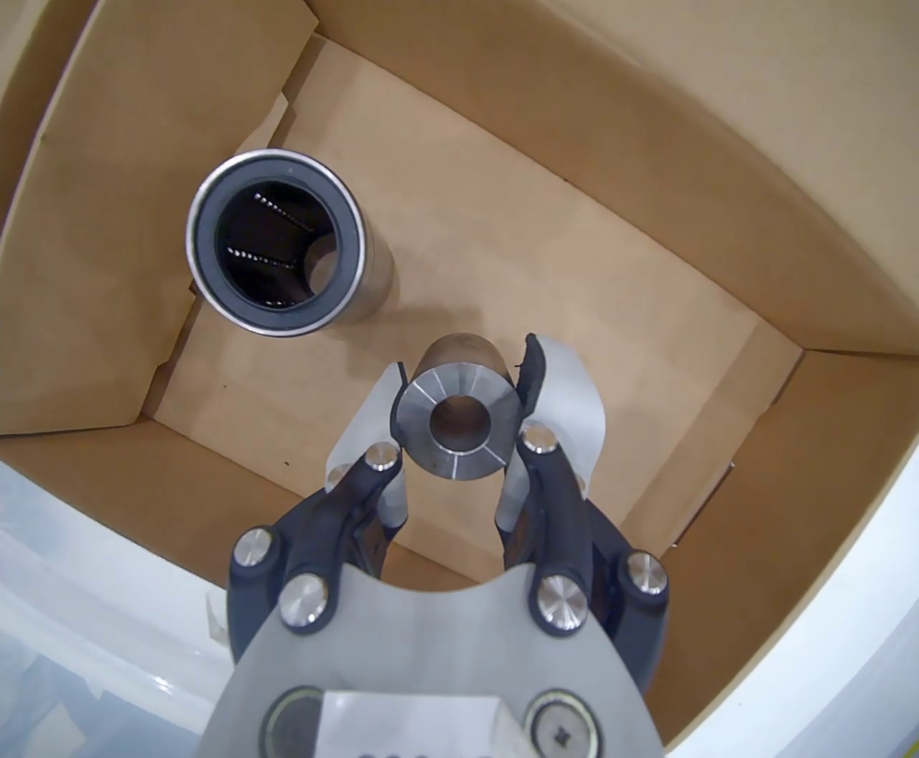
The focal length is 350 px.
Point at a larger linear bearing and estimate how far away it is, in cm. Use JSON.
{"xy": [276, 245], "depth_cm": 12.9}
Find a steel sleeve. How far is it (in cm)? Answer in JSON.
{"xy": [459, 422], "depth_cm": 10.8}
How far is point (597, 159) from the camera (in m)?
0.123
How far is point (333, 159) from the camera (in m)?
0.150
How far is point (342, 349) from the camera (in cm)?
16.6
